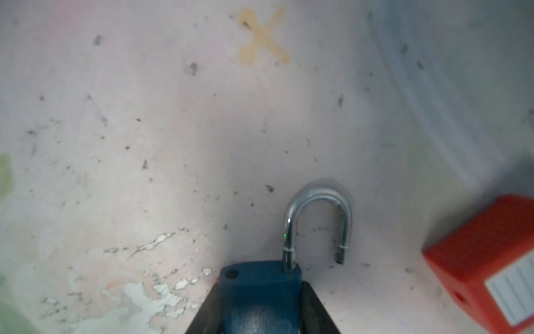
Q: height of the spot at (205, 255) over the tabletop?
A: 0.000m
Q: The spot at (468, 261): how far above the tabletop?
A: 0.016m
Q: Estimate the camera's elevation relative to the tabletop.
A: 0.083m
